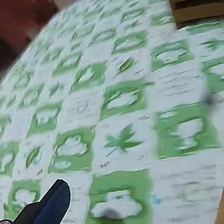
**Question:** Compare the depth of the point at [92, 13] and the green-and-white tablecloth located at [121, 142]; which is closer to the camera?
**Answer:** The green-and-white tablecloth located at [121, 142]

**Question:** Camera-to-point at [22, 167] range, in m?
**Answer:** Approximately 0.188 m

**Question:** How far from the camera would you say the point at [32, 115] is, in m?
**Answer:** Approximately 0.240 m

